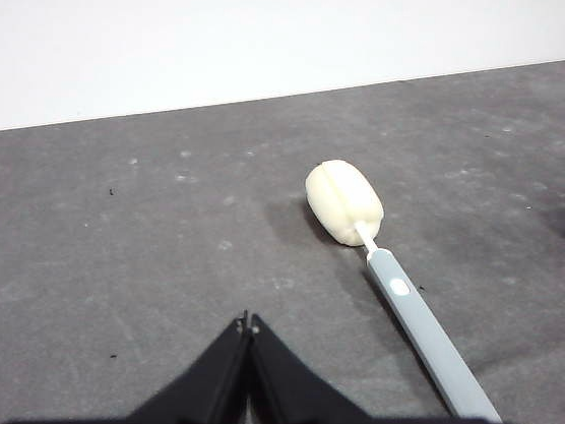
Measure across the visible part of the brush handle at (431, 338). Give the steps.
Actual size ≈ 1.9 cm
Edge pixels: (416, 349), (444, 331)
Size in pixels = √((444 - 416)² + (349 - 331)²) = 33 px
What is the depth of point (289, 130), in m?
0.63
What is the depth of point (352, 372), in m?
0.27
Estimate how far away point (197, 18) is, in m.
0.69
